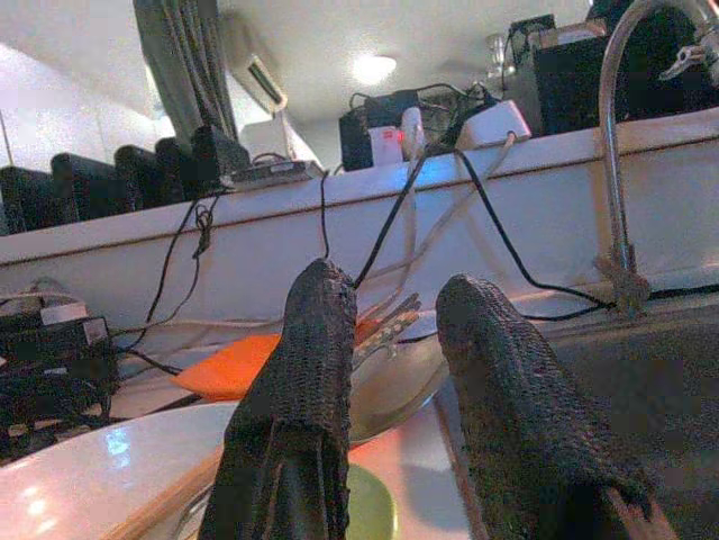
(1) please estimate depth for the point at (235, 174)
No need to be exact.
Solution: It's roughly 0.55 metres from the lens.
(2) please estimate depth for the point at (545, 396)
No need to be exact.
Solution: It's roughly 0.06 metres from the lens.
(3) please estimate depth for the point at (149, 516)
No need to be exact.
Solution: It's roughly 0.17 metres from the lens.
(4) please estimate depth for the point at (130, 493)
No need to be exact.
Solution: It's roughly 0.21 metres from the lens.
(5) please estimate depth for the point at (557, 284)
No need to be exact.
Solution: It's roughly 0.59 metres from the lens.
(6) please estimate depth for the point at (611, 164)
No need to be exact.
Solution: It's roughly 0.52 metres from the lens.
